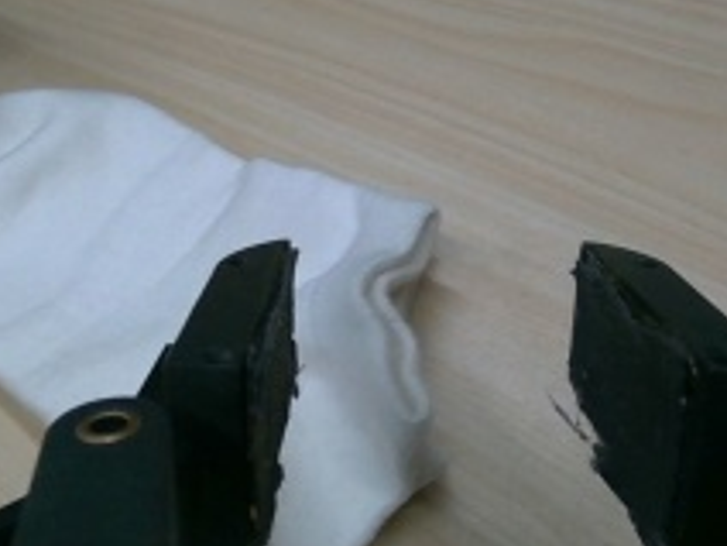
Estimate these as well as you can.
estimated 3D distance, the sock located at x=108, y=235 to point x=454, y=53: 11.0 centimeters
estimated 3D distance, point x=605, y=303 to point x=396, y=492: 7.2 centimeters
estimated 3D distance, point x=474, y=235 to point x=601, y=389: 9.9 centimeters
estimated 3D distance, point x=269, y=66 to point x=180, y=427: 17.8 centimeters
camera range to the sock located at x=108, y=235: 19.1 centimeters
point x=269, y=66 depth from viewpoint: 23.0 centimeters
